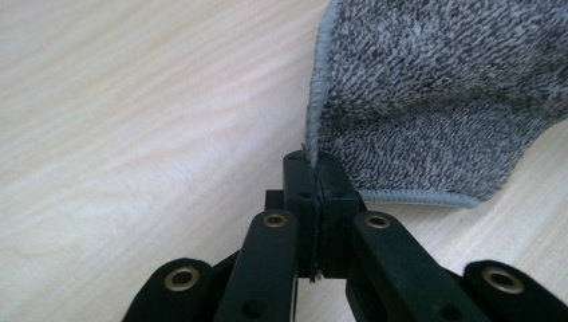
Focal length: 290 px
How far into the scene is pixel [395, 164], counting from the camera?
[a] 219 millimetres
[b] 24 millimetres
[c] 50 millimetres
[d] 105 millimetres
d
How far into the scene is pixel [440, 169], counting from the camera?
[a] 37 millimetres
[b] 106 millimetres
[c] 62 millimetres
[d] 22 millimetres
b
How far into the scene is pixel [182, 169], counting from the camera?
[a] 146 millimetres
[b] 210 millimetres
a
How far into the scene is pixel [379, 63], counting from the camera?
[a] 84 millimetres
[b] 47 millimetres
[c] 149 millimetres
a
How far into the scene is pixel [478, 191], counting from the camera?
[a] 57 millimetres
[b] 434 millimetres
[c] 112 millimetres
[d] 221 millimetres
c
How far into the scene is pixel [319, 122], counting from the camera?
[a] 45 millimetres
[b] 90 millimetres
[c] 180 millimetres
b
